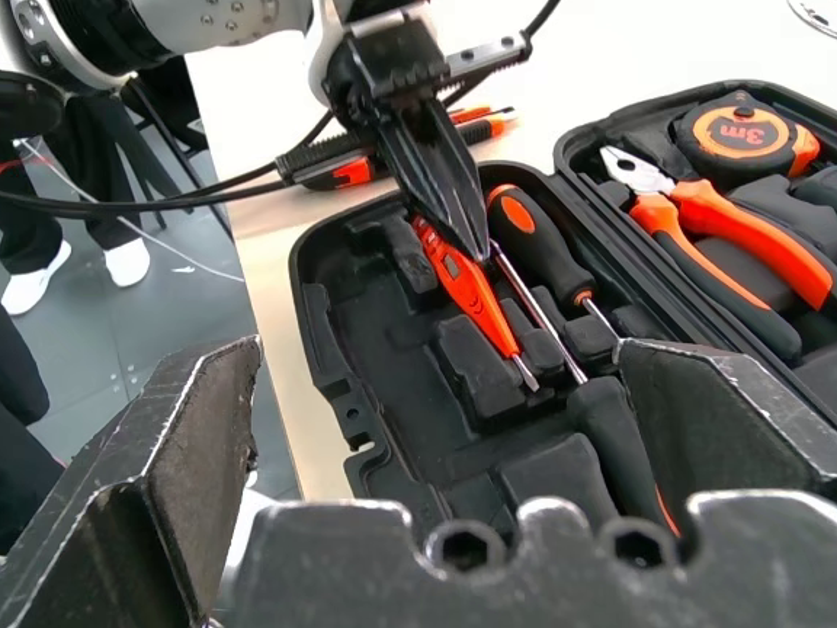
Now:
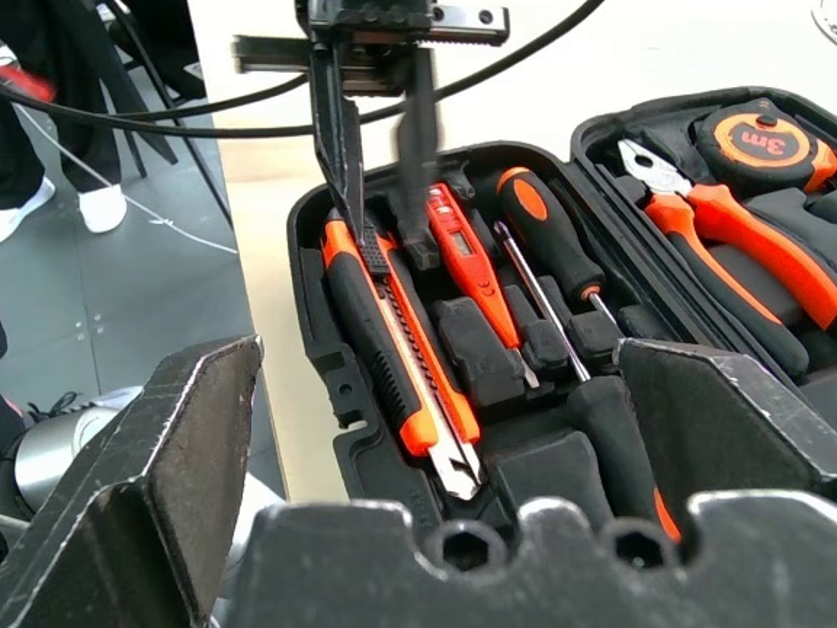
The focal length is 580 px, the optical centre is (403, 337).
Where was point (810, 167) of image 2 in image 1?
[791, 153]
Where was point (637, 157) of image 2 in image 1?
[619, 162]
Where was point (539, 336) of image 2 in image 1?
[535, 345]
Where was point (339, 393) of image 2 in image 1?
[346, 417]
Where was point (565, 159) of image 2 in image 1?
[549, 172]
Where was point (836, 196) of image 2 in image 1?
[818, 178]
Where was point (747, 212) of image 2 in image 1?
[730, 204]
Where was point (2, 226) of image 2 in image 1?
[33, 288]
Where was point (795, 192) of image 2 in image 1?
[778, 179]
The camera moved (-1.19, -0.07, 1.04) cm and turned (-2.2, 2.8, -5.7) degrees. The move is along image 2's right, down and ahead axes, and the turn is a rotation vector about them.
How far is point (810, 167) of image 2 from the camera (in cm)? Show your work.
In image 1: (791, 153)
Lens distortion: small
Without the rotation = (791, 153) rotated by (2.2, -2.8, 5.7) degrees = (772, 172)
Disparity in x = 772 - 810 = -38 px
Pixels from centre = 772 - 403 = 369 px
Depth = (focal length * move right - pixels from centre * move ahead) / disparity = (580 * (-1.19) - 369 * 1.04) / (-38) = (-690.2 - 383.76) / (-38) = -1073.96 / (-38) = 28.3 cm
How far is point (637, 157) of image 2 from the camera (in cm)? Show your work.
In image 1: (619, 162)
Lens distortion: small
Without the rotation = (619, 162) rotated by (2.2, -2.8, 5.7) degrees = (607, 162)
Disparity in x = 607 - 637 = -30 px
Pixels from centre = 607 - 403 = 204 px
Depth = (focal length * move right - pixels from centre * move ahead) / disparity = (580 * (-1.19) - 204 * 1.04) / (-30) = (-690.2 - 212.16) / (-30) = -902.36 / (-30) = 30.1 cm
